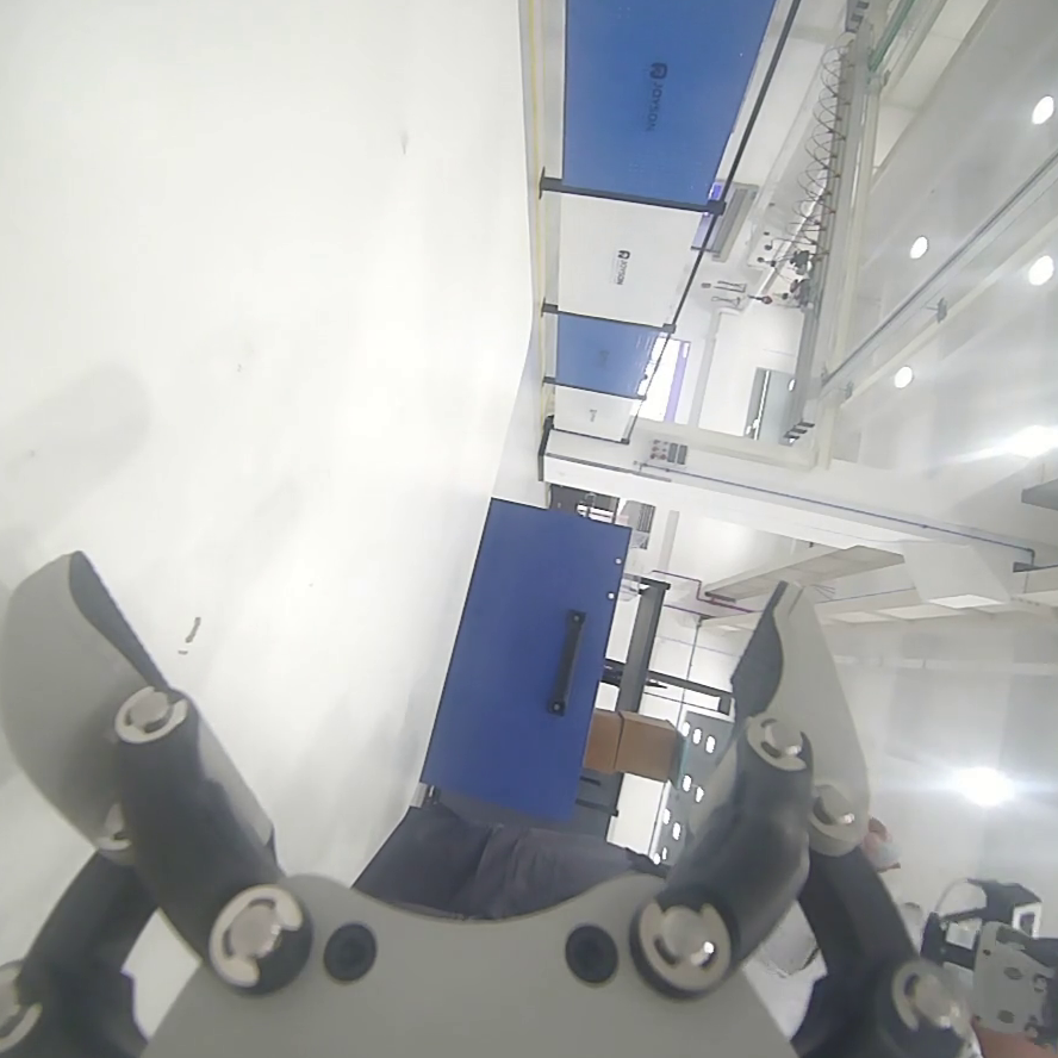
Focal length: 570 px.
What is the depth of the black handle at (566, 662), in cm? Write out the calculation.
Actual size ≈ 14.0 cm
Endpoints: (556, 714), (578, 610)
Apparent size = √((578 - 556)² + (714 - 610)²) = 106 px
Distance from the camera = focal length × actual size / apparent size = 570 × 14.0 / 106 = 75.3 cm
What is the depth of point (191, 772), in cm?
7.7
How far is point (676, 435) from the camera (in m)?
6.208
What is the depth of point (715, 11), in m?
2.399
